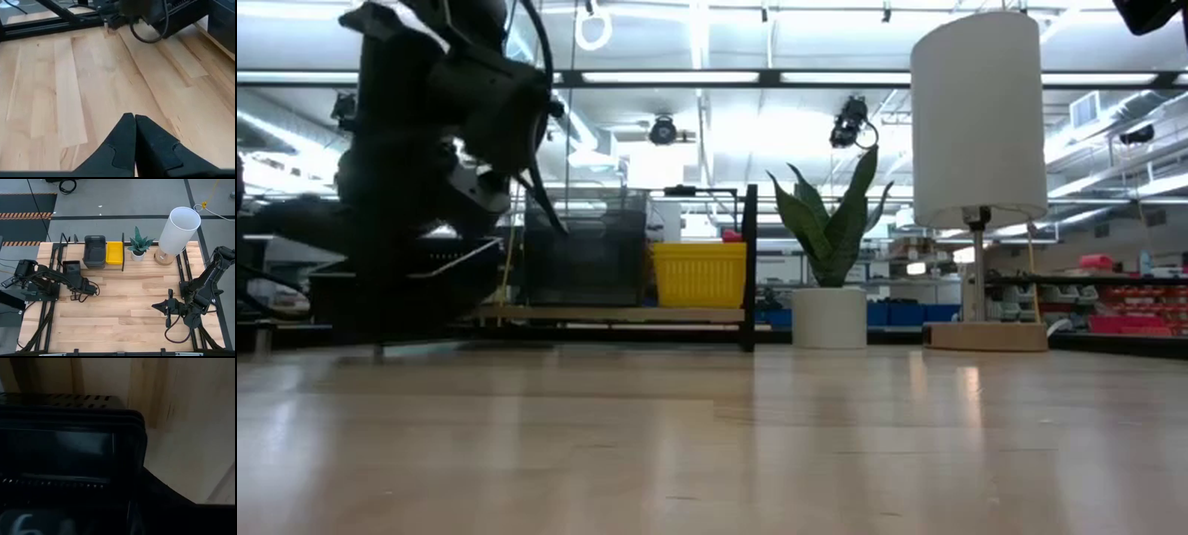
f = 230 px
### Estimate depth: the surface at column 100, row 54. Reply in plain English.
Depth: 574 mm.

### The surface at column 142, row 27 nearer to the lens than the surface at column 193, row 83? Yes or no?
No.

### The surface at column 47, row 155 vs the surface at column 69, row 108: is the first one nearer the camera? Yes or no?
Yes.

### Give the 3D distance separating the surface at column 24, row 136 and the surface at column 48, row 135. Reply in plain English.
I'd say 41 mm.

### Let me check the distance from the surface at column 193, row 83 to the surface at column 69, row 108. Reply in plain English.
They're about 250 mm apart.

